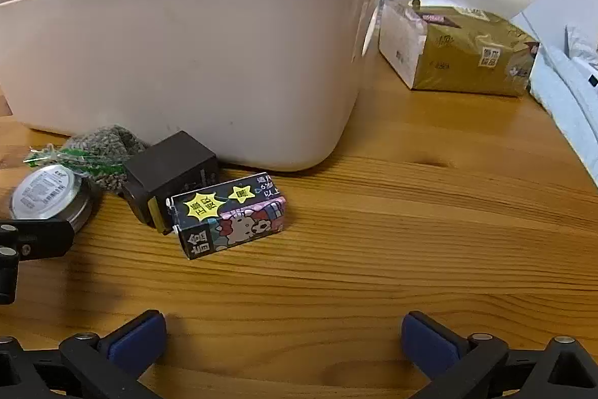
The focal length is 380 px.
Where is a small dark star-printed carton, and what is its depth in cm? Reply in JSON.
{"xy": [226, 214], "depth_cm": 16.6}
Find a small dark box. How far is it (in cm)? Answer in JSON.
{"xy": [178, 164], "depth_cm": 17.6}
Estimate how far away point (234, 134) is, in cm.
19.1
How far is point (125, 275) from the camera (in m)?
0.17
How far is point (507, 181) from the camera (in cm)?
22.4
